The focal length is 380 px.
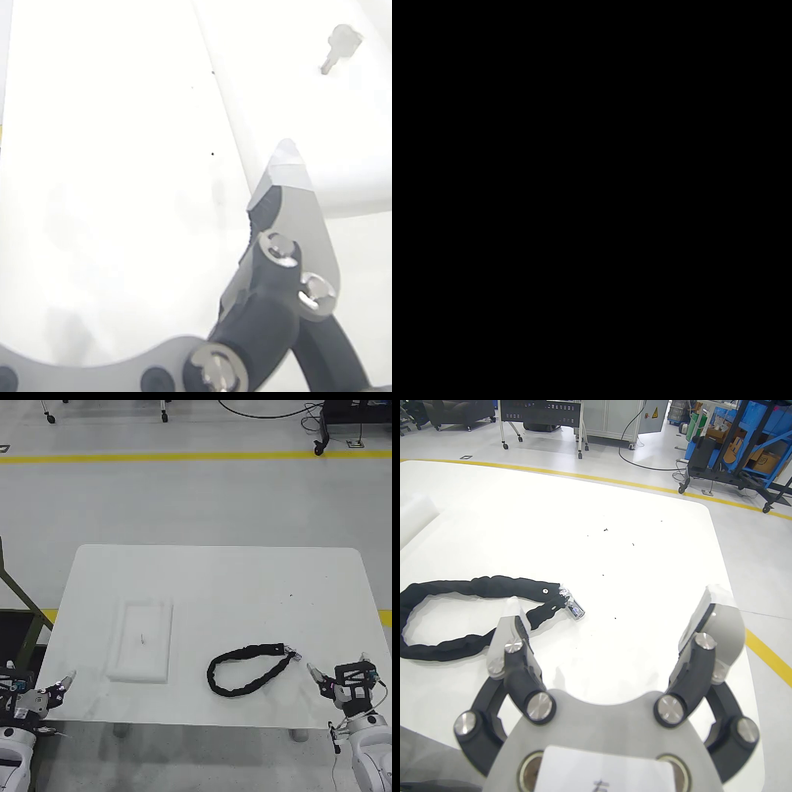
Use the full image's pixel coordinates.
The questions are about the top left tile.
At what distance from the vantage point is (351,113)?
322mm

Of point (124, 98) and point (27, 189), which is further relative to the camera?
point (124, 98)

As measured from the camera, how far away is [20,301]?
10.65 inches

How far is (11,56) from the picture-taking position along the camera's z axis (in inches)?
13.99

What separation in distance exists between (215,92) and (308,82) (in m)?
0.074

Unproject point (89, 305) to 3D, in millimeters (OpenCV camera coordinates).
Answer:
(-75, 79, 273)

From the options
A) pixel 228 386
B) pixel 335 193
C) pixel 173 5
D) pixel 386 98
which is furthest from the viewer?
pixel 173 5

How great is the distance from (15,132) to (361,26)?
32.9 cm

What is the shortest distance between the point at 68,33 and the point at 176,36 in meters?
0.117

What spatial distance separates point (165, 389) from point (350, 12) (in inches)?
15.21

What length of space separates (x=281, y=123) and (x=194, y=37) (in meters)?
0.125

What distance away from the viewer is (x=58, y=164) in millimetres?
312

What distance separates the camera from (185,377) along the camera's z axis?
6.9 cm

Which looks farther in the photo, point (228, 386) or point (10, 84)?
point (10, 84)

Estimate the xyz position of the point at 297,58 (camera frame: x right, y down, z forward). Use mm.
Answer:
(88, -120, 344)

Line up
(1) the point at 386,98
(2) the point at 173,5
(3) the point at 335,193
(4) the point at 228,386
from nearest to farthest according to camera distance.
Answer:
(4) the point at 228,386 < (3) the point at 335,193 < (1) the point at 386,98 < (2) the point at 173,5

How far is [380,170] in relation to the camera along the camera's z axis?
0.287 m

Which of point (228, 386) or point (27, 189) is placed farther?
point (27, 189)

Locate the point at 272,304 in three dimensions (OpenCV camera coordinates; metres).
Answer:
(0.015, 0.022, 0.088)

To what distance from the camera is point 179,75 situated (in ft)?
1.144

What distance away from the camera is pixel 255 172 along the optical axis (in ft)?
1.008

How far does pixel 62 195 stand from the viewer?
302 mm

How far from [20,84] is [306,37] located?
0.276 m
